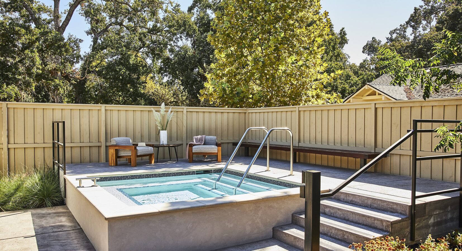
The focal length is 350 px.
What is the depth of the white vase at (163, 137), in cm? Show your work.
Edges: (163, 130), (163, 144)
Physical size ~ 35.1 cm
Size in the image = 144 - 130 = 14 px
Depth = focal length * physical size / size in the image = 350 * 35.1 / 14 = 877.5 cm
